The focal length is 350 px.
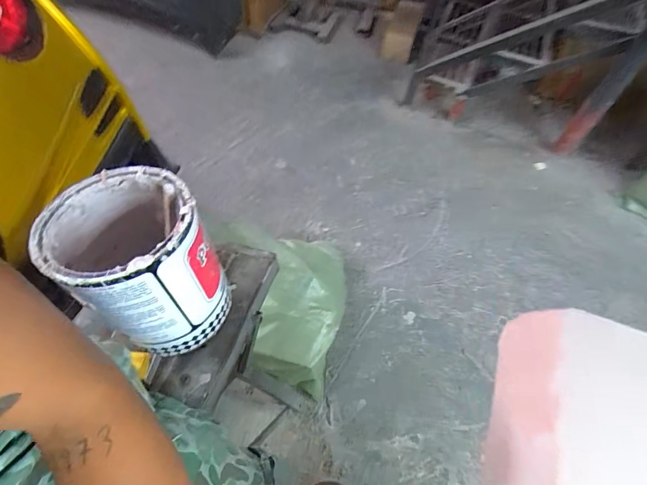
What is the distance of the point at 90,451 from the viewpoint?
26.8 cm

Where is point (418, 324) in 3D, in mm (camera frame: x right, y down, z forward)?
(341, 294, 1257)

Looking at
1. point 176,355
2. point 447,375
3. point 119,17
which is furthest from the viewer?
point 119,17

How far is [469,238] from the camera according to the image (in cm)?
149.2

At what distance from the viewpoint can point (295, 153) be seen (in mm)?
1840

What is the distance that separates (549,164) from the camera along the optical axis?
1.679m

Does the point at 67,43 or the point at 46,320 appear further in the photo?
the point at 67,43

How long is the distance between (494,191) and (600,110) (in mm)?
614

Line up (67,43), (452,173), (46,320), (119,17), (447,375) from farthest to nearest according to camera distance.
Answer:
1. (119,17)
2. (452,173)
3. (447,375)
4. (67,43)
5. (46,320)

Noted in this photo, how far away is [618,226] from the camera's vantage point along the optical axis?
152.4cm

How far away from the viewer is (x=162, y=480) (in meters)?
0.281

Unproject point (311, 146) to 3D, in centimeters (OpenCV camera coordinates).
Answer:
(-6.4, -51.3, 188.1)

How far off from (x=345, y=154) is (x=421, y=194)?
445 millimetres

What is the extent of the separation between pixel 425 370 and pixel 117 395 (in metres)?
1.055

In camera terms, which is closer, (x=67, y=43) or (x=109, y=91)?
(x=67, y=43)

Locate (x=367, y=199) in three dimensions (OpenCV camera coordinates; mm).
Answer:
(194, -192, 1564)

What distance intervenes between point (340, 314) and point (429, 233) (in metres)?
0.615

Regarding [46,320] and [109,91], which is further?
[109,91]

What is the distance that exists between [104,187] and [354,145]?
149.6 cm

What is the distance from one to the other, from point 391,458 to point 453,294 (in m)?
0.604

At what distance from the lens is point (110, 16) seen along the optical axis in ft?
7.333

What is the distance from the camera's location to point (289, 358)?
1005mm

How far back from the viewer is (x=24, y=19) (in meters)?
0.859
